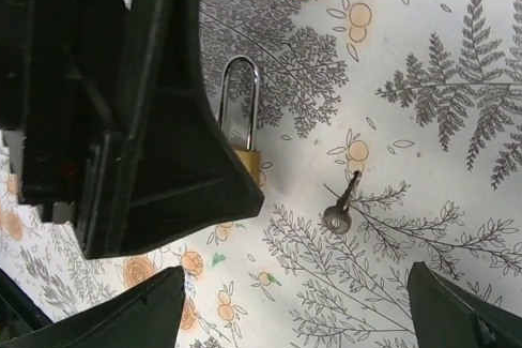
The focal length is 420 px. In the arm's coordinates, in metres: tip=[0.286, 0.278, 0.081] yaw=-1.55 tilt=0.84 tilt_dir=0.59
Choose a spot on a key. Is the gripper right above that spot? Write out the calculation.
Key: pixel (337, 220)
Where the gripper would land: (369, 238)
Gap right in the image ~ -0.017 m
Gap up in the image ~ 0.007 m
Image right, in the arm's axes = (cos(yaw), sin(yaw)) = (cos(-1.55), sin(-1.55)) = (0.021, -1.000)
Image up, in the arm's axes = (-sin(yaw), cos(yaw)) = (1.000, 0.021)
Move = gap right * image right + gap up * image up = -0.017 * (0.021, -1.000) + 0.007 * (1.000, 0.021) = (0.007, 0.017) m
New position = tip + move = (0.286, 0.278) + (0.007, 0.017) = (0.293, 0.295) m
Distance to move = sqrt(0.007**2 + 0.017**2) = 0.018 m
Lined up (within 0.02 m)? 0.018 < 0.02, so yes
